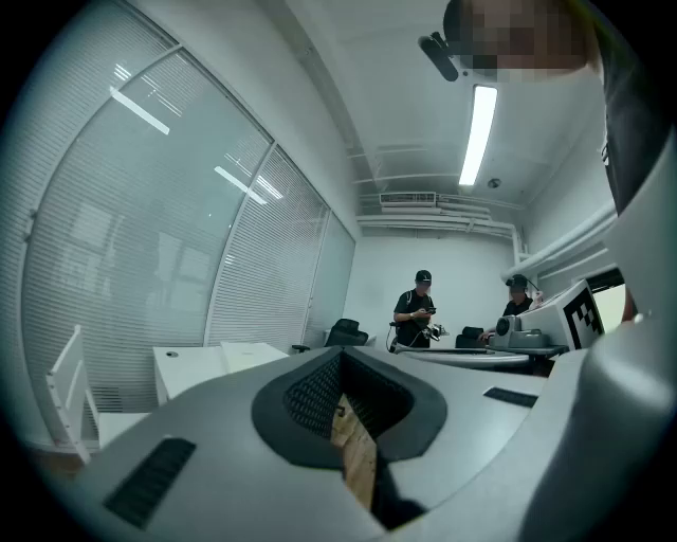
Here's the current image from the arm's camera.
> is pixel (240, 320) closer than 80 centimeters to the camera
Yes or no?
no
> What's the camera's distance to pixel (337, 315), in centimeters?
approx. 246.5 centimeters
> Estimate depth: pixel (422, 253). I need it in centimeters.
approx. 257.7 centimeters
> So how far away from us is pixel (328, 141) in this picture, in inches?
approx. 68.1 inches
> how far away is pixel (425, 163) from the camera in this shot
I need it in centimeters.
approx. 201.7 centimeters
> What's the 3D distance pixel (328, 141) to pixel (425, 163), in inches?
approx. 59.5 inches
